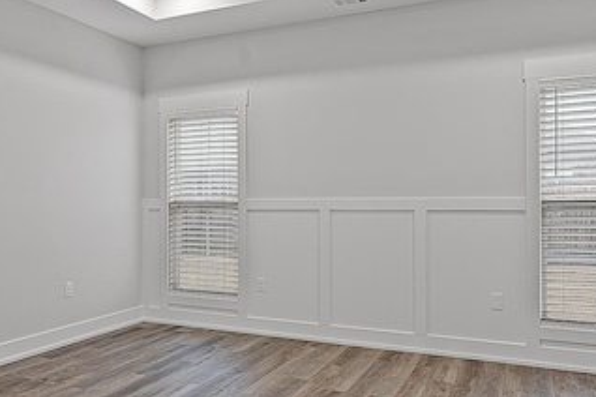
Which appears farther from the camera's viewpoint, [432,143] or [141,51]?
[141,51]

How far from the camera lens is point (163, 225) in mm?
5697

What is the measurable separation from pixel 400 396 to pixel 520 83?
96.2 inches

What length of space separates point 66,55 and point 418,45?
115 inches

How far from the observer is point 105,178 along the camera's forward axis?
5.29 metres

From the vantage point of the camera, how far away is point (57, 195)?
471 centimetres

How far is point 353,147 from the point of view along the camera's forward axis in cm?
500

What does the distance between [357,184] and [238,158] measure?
1150mm

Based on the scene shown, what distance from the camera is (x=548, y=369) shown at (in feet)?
14.2

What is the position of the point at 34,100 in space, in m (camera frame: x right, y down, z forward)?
(-2.10, -0.78, 4.49)

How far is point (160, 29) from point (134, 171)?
1.40m

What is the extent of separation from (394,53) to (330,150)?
94 cm

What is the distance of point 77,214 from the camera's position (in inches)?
194

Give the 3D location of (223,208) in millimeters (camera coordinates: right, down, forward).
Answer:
(-715, 98, 5492)

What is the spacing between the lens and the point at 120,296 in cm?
545

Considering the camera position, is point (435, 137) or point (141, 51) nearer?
point (435, 137)

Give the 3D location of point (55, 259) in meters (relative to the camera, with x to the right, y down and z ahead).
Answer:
(-2.02, 0.50, 4.68)

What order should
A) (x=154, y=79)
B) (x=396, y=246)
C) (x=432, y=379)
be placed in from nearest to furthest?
(x=432, y=379) < (x=396, y=246) < (x=154, y=79)

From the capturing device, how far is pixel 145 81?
5.83 m

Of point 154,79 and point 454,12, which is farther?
point 154,79

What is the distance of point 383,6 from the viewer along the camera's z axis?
4829 millimetres

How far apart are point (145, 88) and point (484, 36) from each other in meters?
3.20

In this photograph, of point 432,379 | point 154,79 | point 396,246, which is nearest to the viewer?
point 432,379
